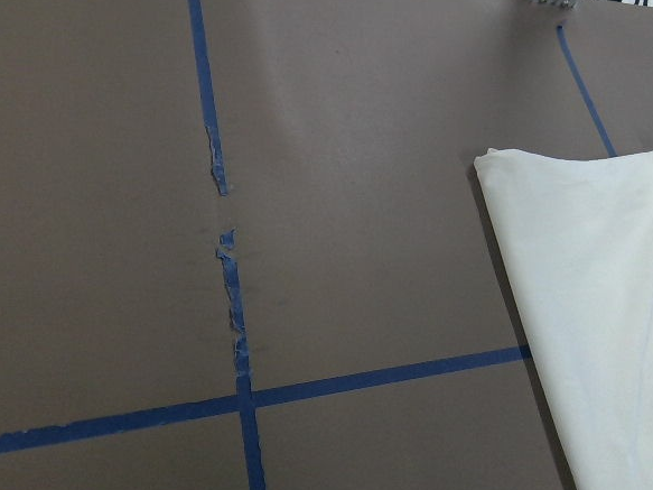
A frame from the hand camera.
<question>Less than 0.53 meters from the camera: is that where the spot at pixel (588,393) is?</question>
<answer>Yep.</answer>
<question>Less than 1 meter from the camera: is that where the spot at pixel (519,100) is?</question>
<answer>Yep.</answer>
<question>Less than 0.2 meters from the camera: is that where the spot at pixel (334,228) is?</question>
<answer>Nope.</answer>
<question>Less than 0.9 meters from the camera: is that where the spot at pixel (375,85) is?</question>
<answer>Yep.</answer>
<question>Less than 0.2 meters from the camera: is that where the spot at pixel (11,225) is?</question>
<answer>Nope.</answer>
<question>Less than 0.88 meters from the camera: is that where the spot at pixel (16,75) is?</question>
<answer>Yep.</answer>
